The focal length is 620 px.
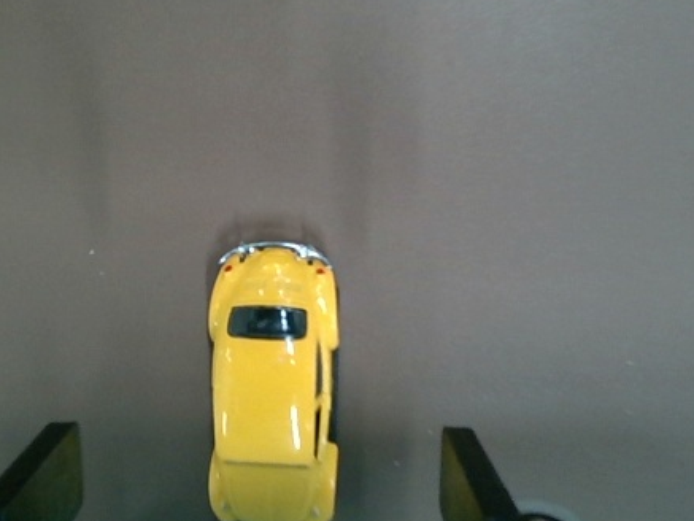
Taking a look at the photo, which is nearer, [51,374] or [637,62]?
[637,62]

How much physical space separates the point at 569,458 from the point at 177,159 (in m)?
0.184

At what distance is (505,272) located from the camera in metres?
0.228

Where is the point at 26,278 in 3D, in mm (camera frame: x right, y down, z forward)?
(-122, 7, 226)

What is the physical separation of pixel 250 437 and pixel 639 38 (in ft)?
0.611

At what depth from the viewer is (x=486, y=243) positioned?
22.5 centimetres

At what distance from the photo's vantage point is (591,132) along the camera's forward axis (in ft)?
0.715

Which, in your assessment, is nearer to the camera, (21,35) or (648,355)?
(21,35)

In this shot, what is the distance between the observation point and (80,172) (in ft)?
0.716

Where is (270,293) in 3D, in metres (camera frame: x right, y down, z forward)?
(-0.025, 0.010, 0.199)

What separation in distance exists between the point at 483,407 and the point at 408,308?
0.047 m

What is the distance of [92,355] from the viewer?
23.2 cm

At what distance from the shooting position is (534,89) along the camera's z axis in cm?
21.5

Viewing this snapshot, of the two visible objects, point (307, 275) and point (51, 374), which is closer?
point (307, 275)

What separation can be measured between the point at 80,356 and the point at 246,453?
3.27 inches

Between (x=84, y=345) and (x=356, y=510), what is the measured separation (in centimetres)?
12.3

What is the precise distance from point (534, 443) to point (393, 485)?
0.056 m

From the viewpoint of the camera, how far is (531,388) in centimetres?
23.7

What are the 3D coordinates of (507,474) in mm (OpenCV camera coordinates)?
(61, 81, 243)

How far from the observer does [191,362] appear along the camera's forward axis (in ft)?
0.766

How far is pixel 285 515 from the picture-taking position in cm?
20.6
